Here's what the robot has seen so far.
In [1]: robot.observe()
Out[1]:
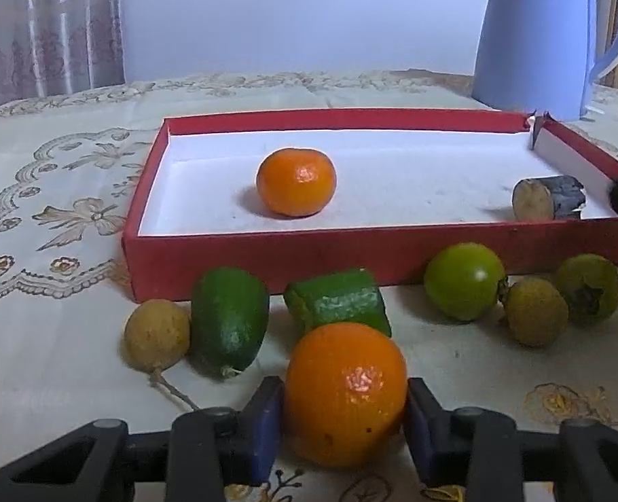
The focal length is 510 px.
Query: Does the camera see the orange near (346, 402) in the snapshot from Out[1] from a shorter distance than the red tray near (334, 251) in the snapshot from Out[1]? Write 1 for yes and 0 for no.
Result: 1
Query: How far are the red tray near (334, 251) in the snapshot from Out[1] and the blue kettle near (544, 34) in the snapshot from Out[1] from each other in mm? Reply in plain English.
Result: 470 mm
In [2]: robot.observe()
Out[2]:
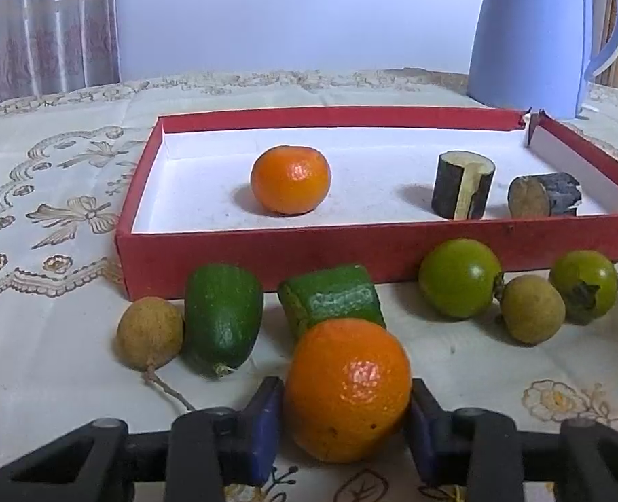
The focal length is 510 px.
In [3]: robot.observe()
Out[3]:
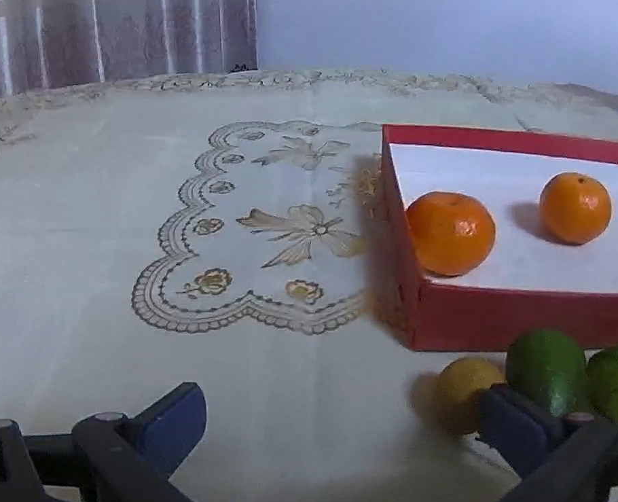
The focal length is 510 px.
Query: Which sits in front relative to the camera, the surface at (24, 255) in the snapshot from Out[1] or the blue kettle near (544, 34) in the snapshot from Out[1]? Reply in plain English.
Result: Going with the surface at (24, 255) in the snapshot from Out[1].
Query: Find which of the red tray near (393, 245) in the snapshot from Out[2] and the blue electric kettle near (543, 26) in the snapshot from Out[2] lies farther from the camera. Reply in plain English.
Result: The blue electric kettle is farther.
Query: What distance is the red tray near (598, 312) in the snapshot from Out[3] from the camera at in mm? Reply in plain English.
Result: Somewhere near 179 mm.
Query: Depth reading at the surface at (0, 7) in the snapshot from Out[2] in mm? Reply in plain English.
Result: Close to 849 mm.
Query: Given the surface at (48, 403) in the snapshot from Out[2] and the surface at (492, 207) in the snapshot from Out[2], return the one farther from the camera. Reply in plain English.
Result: That's the surface at (492, 207) in the snapshot from Out[2].
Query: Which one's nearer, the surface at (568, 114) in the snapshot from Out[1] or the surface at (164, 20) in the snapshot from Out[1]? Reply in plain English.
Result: Closer: the surface at (568, 114) in the snapshot from Out[1]
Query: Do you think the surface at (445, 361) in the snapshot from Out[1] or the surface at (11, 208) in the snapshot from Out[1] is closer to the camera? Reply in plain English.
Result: That's the surface at (445, 361) in the snapshot from Out[1].
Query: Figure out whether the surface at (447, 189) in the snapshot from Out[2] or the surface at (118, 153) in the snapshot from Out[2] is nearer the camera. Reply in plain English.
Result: The surface at (447, 189) in the snapshot from Out[2] is closer to the camera.
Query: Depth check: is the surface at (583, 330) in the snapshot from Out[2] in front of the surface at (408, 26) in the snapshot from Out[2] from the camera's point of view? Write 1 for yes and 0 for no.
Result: 1
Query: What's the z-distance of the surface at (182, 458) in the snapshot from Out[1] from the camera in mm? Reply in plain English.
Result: It's about 81 mm away.
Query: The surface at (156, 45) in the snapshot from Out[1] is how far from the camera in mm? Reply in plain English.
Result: Roughly 1244 mm.
